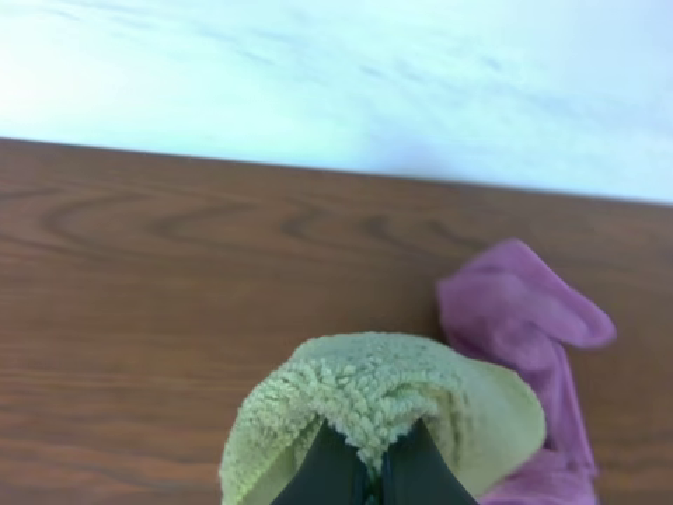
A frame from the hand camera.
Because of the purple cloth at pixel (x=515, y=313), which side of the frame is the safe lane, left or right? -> left
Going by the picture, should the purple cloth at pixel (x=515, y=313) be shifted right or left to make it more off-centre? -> right
